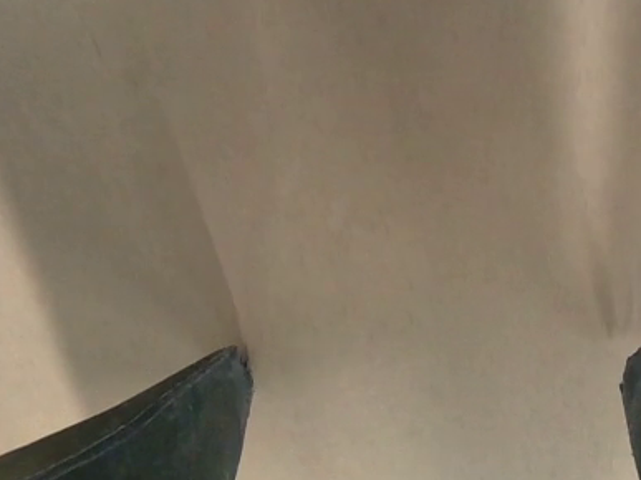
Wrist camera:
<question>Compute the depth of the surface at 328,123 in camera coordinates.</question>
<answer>The surface at 328,123 sits about 0.146 m away.</answer>
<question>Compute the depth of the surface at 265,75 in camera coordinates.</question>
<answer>The surface at 265,75 sits about 0.143 m away.</answer>
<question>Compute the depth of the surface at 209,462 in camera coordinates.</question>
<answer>The surface at 209,462 sits about 0.127 m away.</answer>
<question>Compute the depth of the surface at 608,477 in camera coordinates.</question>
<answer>The surface at 608,477 sits about 0.171 m away.</answer>
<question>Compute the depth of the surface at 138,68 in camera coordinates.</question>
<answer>The surface at 138,68 sits about 0.145 m away.</answer>
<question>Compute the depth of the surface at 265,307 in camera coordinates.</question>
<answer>The surface at 265,307 sits about 0.161 m away.</answer>
